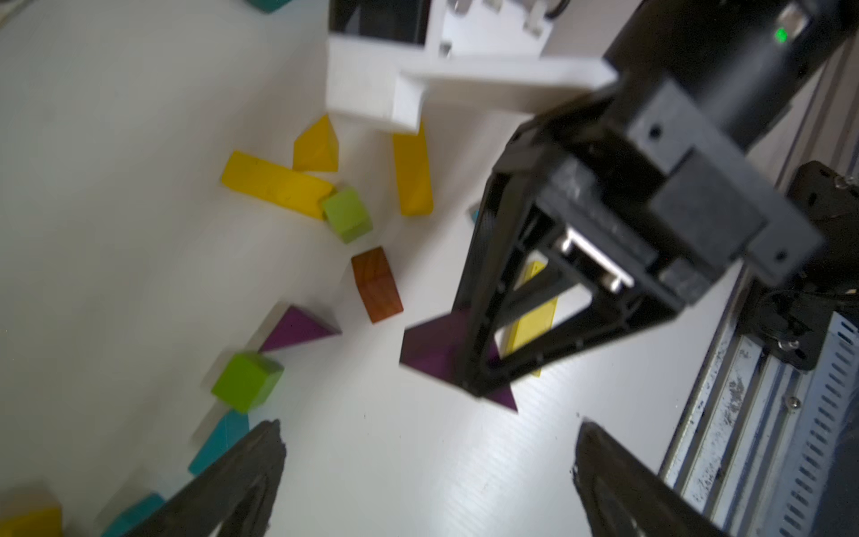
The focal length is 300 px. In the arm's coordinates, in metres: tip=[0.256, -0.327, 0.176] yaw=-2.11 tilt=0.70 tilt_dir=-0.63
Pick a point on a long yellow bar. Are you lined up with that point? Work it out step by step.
Long yellow bar: at (274, 184)
Where the gripper would land if lowered straight down: (413, 378)
Offset right in the image ≈ -0.120 m
Offset up in the image ≈ 0.151 m
Image right, in the arm's axes = (cos(yaw), sin(yaw)) = (cos(-2.11), sin(-2.11)) = (-0.513, -0.858)
Image up, in the arm's axes = (-sin(yaw), cos(yaw)) = (0.858, -0.513)
Move = offset right × image right + offset up × image up = -0.120 × (-0.513, -0.858) + 0.151 × (0.858, -0.513) = (0.191, 0.025) m
Goal = tip + move = (0.256, -0.327) + (0.191, 0.025) = (0.447, -0.302) m
Distance to move = √(0.191² + 0.025²) = 0.193 m
Lined up (within 0.02 m)? 0.193 ≥ 0.02, so no
